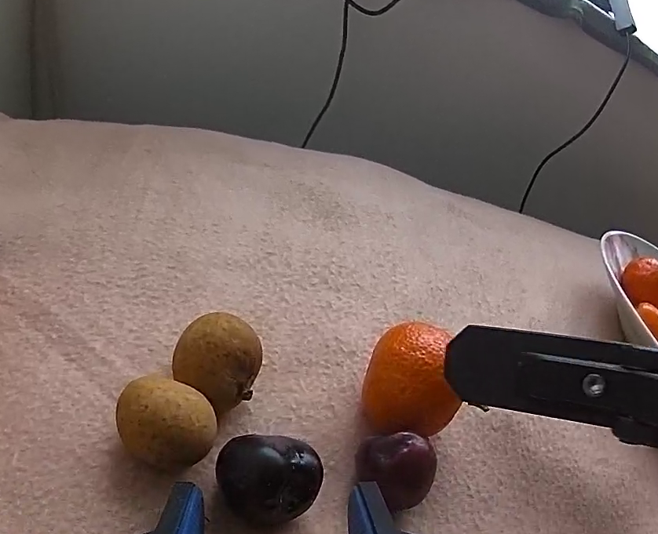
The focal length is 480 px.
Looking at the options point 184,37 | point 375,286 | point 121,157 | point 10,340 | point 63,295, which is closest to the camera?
point 10,340

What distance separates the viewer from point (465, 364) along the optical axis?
114 mm

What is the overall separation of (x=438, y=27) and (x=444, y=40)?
0.013 m

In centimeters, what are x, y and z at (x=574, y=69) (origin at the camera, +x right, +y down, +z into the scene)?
(24.6, -21.1, 41.5)

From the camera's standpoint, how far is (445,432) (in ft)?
0.525

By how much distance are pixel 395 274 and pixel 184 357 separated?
116mm

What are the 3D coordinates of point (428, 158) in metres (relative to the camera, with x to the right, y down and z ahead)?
(0.098, -0.109, 0.463)

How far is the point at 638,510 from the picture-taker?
15.8 centimetres

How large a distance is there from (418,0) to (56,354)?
390 millimetres

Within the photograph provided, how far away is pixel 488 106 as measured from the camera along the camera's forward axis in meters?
0.435

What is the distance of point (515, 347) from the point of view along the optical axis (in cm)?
10.8

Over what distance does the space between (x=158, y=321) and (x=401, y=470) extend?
0.096 metres

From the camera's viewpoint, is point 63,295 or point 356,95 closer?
point 63,295

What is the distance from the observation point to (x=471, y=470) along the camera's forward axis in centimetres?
15.0

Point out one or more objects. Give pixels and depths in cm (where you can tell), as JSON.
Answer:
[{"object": "dark red cherry", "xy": [396, 468], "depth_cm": 12.6}, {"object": "dark plum", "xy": [268, 478], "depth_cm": 10.8}, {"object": "plate", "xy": [626, 290]}, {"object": "mandarin", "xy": [410, 376], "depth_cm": 13.9}]

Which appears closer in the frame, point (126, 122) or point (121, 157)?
point (121, 157)

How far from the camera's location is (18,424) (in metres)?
0.114

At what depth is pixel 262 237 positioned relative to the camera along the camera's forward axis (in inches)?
8.49
